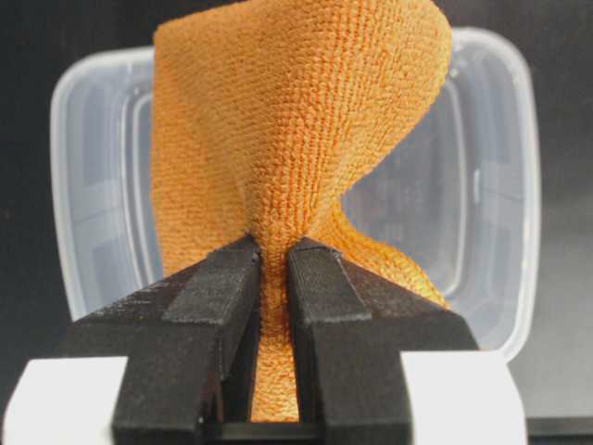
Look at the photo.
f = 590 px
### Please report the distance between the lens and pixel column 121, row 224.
27.5 cm

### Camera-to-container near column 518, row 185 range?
25.4 cm

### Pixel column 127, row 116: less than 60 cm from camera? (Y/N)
Y

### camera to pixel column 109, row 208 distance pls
27.1 cm

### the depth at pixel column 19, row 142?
28.2 cm

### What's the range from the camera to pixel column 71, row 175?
26.2 cm

